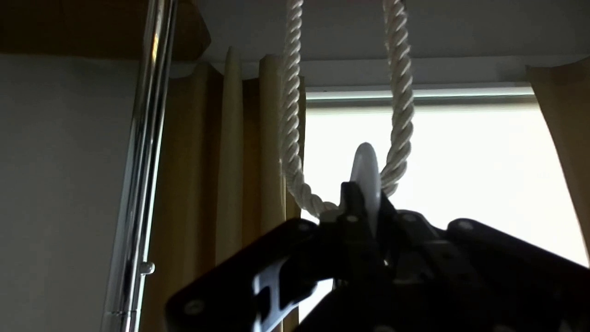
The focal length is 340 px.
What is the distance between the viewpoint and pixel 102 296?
113.6 cm

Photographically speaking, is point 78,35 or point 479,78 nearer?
point 78,35

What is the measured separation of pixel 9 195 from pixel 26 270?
295 millimetres

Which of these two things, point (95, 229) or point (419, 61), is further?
point (419, 61)

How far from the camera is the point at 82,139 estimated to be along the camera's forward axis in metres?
1.31

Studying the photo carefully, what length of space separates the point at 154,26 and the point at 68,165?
4.009ft

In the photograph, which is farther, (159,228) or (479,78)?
(479,78)

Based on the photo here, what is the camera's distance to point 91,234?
47.31 inches

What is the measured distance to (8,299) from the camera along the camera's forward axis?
1.16m

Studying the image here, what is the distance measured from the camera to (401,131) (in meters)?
0.17

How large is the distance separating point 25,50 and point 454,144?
59.97 inches

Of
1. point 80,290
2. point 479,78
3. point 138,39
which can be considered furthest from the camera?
point 479,78

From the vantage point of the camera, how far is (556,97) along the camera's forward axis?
1190mm

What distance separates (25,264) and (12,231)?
0.14 m

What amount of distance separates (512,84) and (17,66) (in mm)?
1994

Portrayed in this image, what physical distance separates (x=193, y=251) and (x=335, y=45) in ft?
3.14

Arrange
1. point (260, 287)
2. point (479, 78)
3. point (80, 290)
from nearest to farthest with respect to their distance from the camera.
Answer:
point (260, 287), point (80, 290), point (479, 78)

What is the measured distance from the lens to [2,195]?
1.26 m

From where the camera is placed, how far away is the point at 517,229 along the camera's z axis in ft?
3.90

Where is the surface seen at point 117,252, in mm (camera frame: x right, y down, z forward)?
(-138, 65, 260)

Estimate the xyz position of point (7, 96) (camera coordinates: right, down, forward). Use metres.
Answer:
(-1.184, -0.292, 1.384)

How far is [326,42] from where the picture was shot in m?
1.39

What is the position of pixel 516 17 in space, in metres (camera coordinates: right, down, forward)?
(0.909, -0.622, 1.407)
